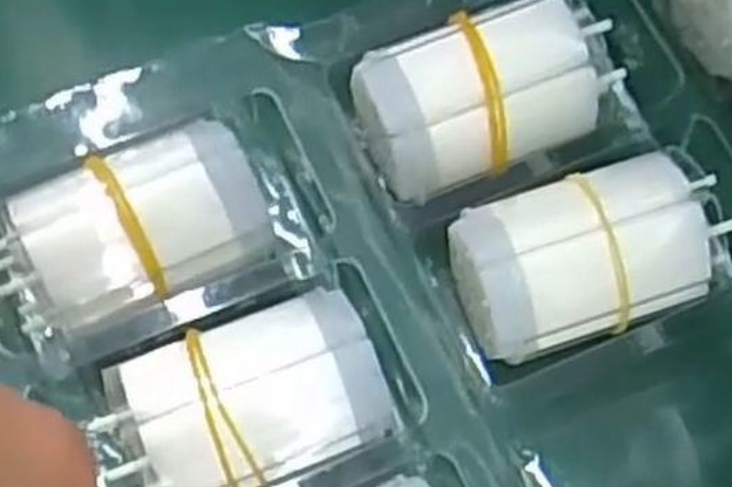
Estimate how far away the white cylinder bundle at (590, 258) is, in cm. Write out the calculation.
Edges: (464, 314), (731, 223)
Actual size ≈ 7.1 cm
Apparent size = √((731 − 464)² + (314 − 223)²) = 282 px
Focal length ≈ 1070 px
Distance from the camera = focal length × actual size ÷ apparent size = 1070 × 7.1 ÷ 282 = 26.9 cm
